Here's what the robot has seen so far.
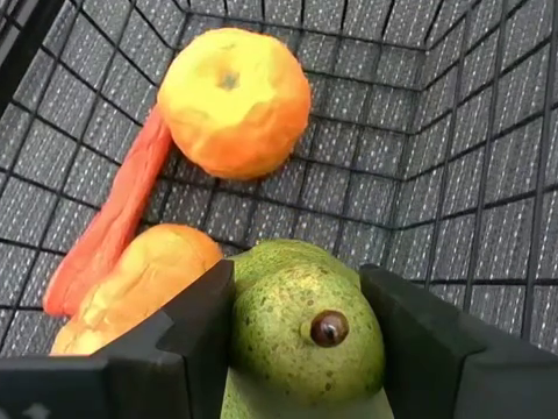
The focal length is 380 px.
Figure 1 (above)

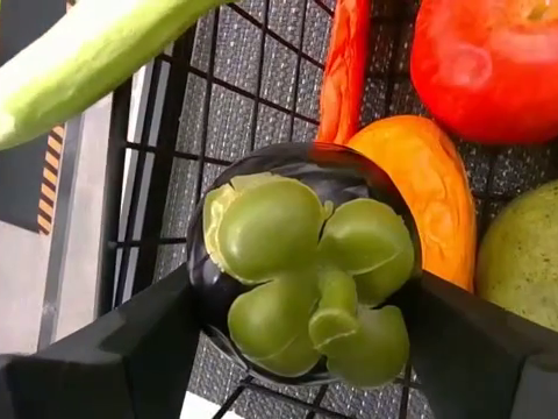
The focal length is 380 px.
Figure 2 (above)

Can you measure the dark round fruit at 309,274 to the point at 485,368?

1.4 inches.

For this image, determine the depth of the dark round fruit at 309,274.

3.2 inches.

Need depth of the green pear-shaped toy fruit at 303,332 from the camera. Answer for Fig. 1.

3.4 inches.

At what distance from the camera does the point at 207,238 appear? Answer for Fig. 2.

3.4 inches.

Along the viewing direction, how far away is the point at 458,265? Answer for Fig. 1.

8.2 inches.

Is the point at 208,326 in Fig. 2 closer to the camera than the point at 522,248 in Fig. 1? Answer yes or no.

Yes.

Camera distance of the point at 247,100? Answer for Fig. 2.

9.5 inches.

